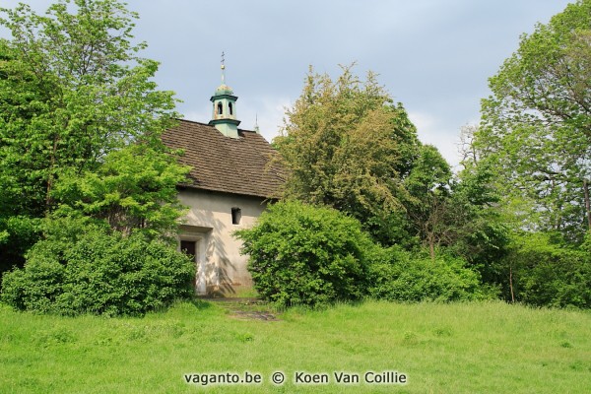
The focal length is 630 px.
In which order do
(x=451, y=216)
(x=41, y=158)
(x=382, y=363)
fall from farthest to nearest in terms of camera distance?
(x=451, y=216) > (x=41, y=158) > (x=382, y=363)

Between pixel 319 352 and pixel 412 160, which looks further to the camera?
pixel 412 160

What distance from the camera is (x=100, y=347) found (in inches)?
503

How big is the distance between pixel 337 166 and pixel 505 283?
9628 mm

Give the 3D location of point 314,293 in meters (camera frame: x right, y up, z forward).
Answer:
(0.59, -2.94, 19.30)

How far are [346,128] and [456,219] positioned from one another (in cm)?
545

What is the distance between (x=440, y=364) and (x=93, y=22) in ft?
52.9

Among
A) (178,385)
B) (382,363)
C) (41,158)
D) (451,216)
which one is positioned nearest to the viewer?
(178,385)

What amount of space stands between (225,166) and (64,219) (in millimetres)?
9371

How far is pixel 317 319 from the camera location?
17828mm

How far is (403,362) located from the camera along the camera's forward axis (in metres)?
12.2

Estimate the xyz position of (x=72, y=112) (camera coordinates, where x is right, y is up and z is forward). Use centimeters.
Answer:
(-681, 257, 1925)

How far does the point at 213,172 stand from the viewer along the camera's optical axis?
25.8m

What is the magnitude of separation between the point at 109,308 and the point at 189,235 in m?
8.30

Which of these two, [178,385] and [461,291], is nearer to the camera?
[178,385]

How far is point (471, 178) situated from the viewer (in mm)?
24156

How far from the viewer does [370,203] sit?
23.5 m

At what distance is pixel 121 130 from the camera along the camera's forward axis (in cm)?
2072

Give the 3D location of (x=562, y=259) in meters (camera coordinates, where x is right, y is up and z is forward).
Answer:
(11.17, -2.61, 26.36)

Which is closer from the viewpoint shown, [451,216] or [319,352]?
[319,352]

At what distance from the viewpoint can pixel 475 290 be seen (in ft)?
73.9

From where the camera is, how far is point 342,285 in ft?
66.0

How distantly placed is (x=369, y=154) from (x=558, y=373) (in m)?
12.6
